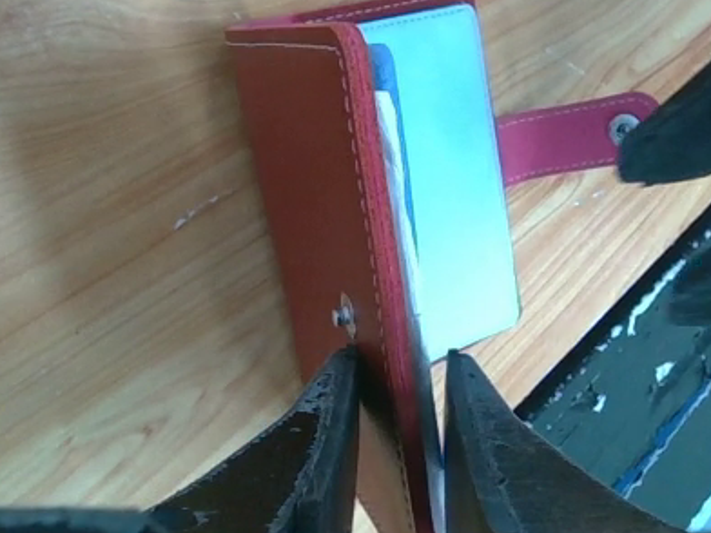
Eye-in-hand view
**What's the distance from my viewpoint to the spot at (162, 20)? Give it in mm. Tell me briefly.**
The estimated depth of the spot at (162, 20) from the camera is 174 millimetres.

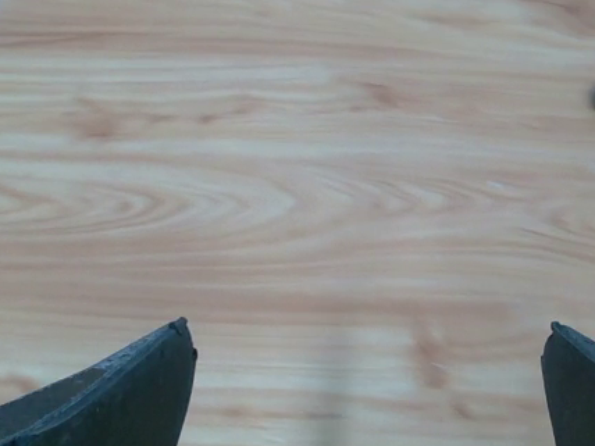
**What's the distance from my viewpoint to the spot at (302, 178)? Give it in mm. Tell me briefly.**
The estimated depth of the spot at (302, 178) from the camera is 372 millimetres.

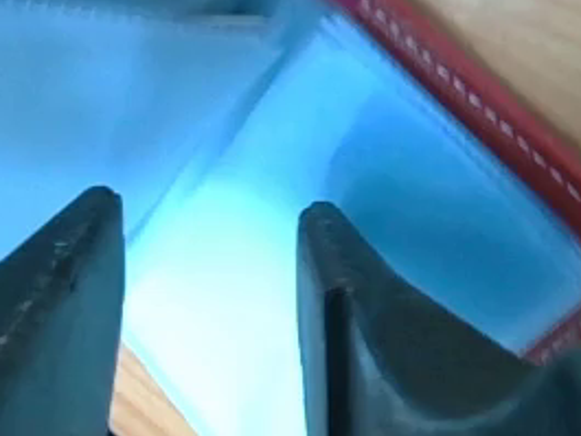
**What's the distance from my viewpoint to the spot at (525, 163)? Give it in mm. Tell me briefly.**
The estimated depth of the spot at (525, 163) from the camera is 134 millimetres.

